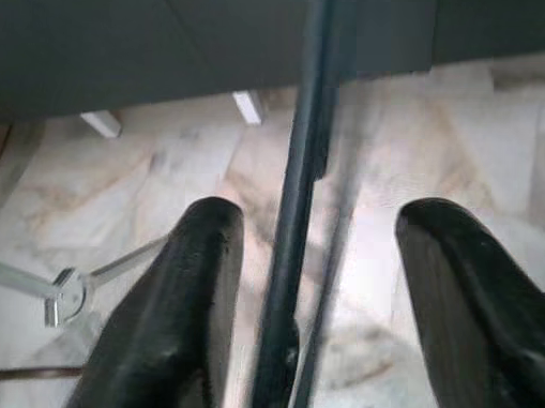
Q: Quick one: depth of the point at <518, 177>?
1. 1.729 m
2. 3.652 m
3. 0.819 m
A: 3. 0.819 m
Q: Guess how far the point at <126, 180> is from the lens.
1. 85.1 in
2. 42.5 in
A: 2. 42.5 in
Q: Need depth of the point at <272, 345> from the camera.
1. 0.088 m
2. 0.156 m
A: 1. 0.088 m
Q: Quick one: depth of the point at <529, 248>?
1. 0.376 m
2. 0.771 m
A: 2. 0.771 m
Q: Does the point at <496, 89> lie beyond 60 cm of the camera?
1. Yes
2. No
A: 1. Yes
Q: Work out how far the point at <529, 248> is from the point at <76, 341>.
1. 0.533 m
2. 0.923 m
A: 2. 0.923 m
